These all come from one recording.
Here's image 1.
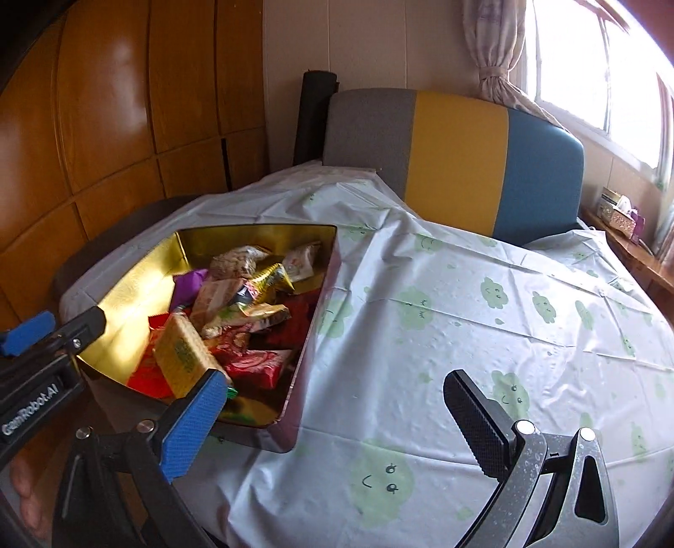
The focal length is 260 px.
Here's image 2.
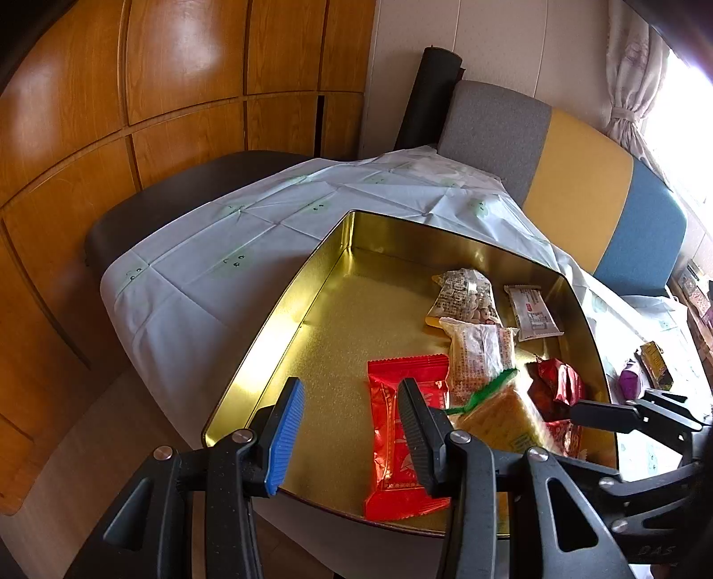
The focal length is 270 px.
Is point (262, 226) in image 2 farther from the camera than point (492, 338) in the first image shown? yep
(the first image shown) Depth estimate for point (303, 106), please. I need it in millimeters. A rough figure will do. 1013
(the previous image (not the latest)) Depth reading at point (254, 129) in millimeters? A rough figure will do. 1214
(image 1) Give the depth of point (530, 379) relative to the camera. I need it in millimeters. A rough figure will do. 207
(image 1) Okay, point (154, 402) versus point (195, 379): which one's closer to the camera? point (154, 402)
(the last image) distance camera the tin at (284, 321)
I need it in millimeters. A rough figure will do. 205
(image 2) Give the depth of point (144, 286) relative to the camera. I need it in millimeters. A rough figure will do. 260
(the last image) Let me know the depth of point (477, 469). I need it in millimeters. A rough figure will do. 60
